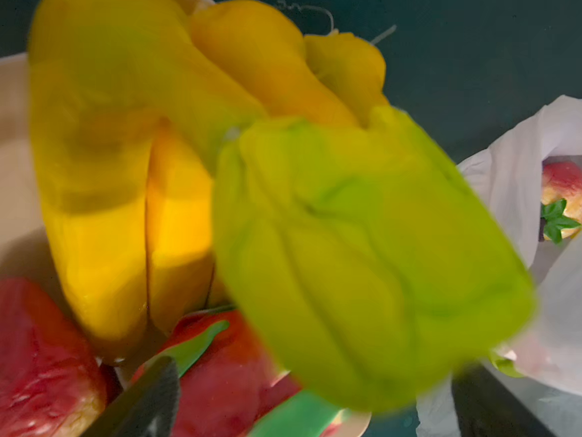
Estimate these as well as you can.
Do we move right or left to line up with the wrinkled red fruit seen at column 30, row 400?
Left for the wrinkled red fruit seen at column 30, row 400.
